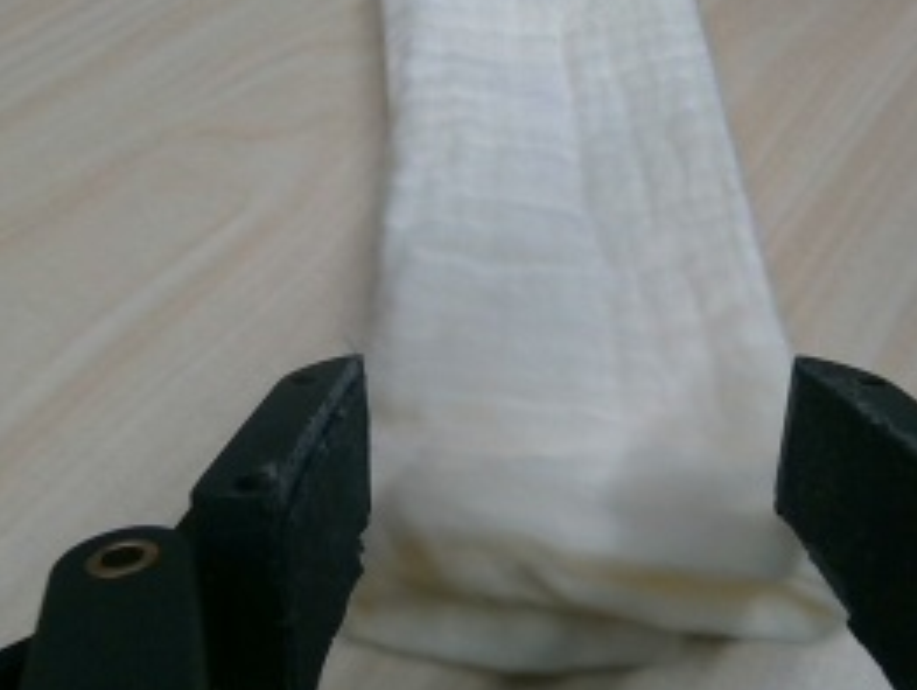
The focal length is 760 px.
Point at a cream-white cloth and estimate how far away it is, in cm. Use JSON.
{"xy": [579, 541], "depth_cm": 13.3}
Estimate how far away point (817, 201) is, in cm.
17.6
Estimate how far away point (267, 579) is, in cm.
6.7
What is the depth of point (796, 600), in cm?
13.1
